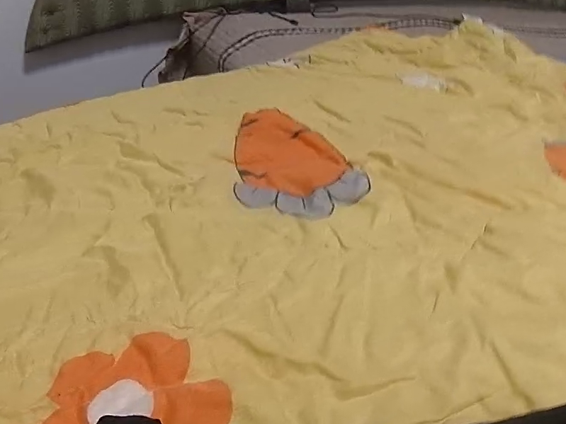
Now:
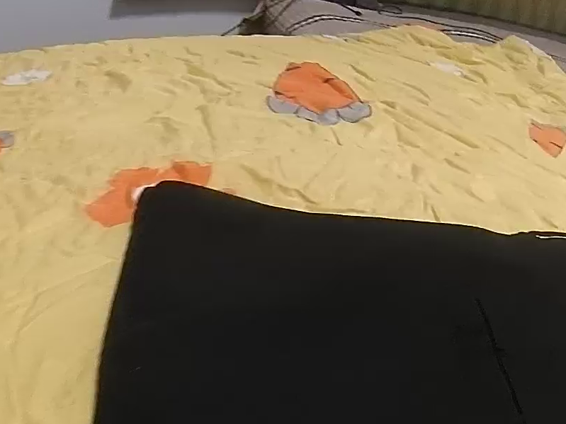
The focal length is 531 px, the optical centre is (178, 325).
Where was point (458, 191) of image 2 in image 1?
[509, 294]
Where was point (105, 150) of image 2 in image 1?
[38, 322]
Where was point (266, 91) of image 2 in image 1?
[228, 171]
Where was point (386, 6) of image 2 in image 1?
[318, 5]
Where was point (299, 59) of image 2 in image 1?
[252, 106]
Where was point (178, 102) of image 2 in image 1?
[120, 213]
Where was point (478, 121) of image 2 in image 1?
[489, 159]
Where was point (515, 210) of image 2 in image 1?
out of view
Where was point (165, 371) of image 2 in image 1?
out of view
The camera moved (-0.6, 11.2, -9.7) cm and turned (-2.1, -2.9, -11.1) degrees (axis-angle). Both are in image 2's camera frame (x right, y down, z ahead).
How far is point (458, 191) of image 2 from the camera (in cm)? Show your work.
Same point in image 1: (509, 294)
Lens distortion: too large to triangulate
Depth by eye ≈ 34.8 cm
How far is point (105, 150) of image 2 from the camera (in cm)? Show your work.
Same point in image 1: (38, 322)
Lens distortion: too large to triangulate
Depth by eye ≈ 40.5 cm
